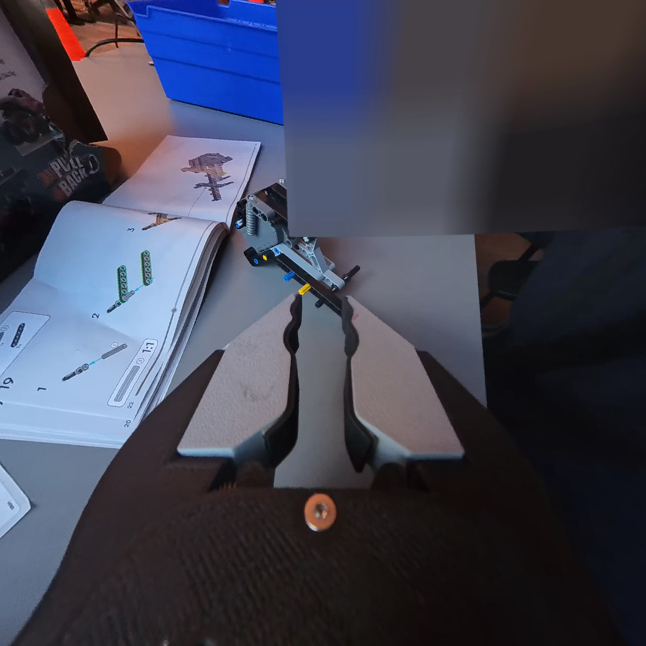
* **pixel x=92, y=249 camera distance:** 210 millimetres.
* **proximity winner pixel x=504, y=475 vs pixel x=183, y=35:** Pixel x=504, y=475.
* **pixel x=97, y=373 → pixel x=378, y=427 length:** 189 millimetres.
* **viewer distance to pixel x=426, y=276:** 252 millimetres.
